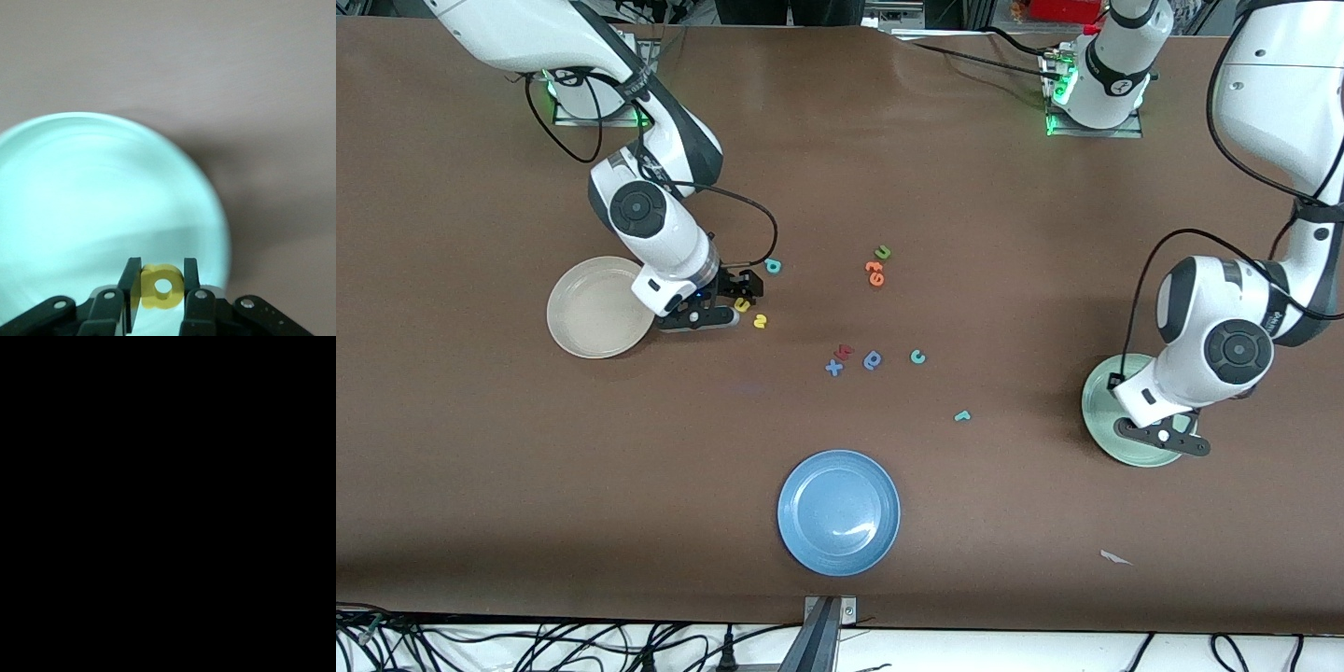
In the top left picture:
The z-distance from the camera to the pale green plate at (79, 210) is 21.0 cm.
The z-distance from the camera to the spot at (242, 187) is 20.1 cm.
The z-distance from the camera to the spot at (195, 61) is 19.1 cm.
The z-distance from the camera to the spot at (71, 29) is 19.6 cm.
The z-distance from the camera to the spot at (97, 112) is 20.4 cm.
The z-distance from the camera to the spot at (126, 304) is 12.5 cm.
